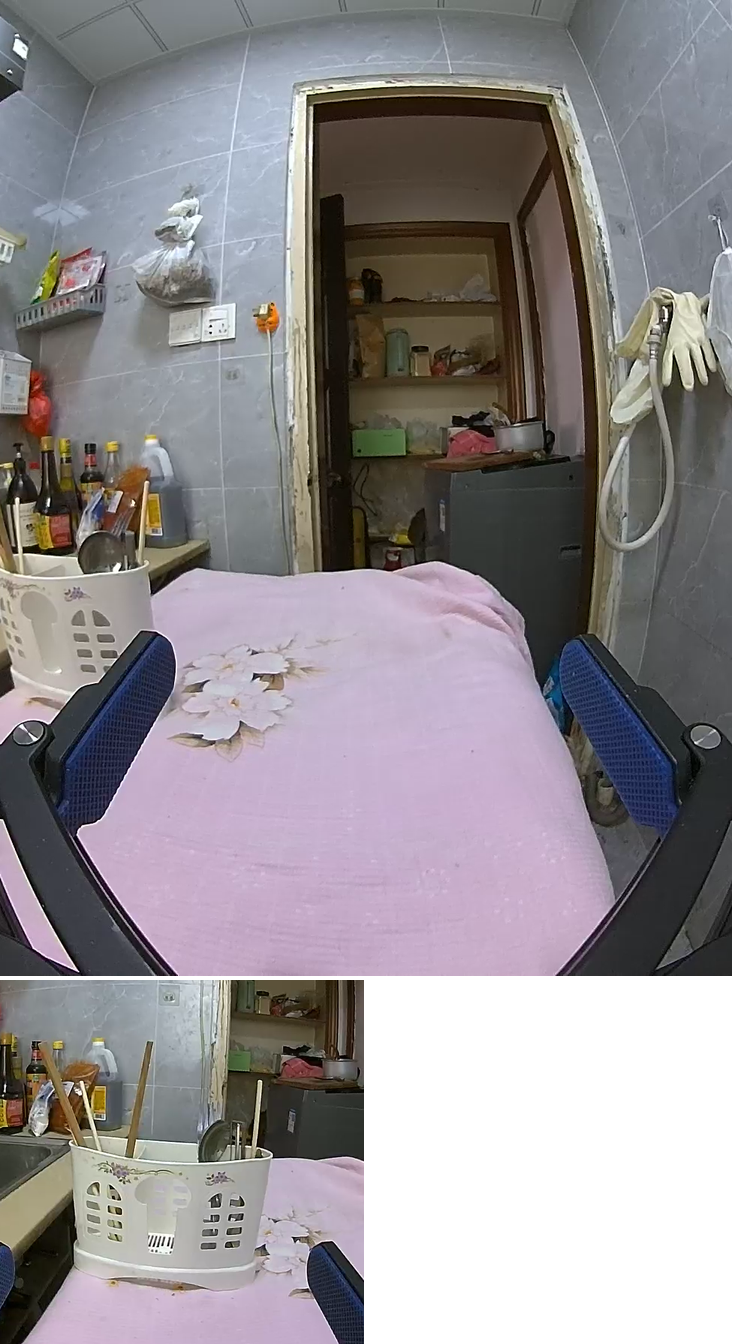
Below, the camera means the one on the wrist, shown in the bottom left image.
From the image, the width of the white plastic utensil caddy at column 170, row 1214 is estimated at 176 mm.
The metal spoon at column 213, row 1141 has a depth from the camera of 317 mm.
From the lens, the white plastic utensil caddy at column 170, row 1214 is about 295 mm away.
